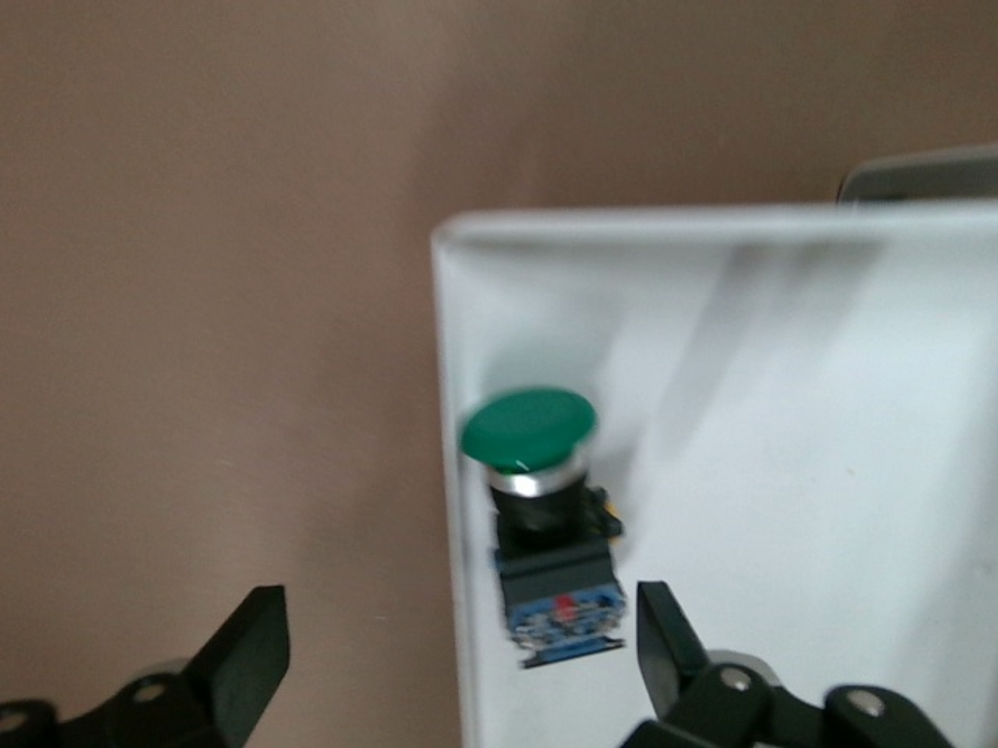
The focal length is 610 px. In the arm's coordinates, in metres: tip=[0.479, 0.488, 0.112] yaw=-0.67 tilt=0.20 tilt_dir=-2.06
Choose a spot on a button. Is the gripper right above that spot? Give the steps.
Button: at (538, 515)
Going straight down, the gripper lands at: (465, 451)
Offset right in the picture ≈ 0.024 m
Offset up in the picture ≈ 0.005 m (measured parallel to the ground, though from here the point appears below the landing spot)
Picture right, in the arm's axes = (cos(yaw), sin(yaw)) = (cos(-0.67), sin(-0.67)) = (0.784, -0.621)
Picture up, in the arm's axes = (-sin(yaw), cos(yaw)) = (0.621, 0.784)
Move = offset right × picture right + offset up × picture up = 0.024 × (0.784, -0.621) + 0.005 × (0.621, 0.784) = (0.022, -0.011) m
New position = tip + move = (0.479, 0.488) + (0.022, -0.011) = (0.501, 0.477) m
Distance to move = √(0.022² + (-0.011)²) = 0.025 m
Lined up (within 0.02 m)? 0.025 ≥ 0.02, so no
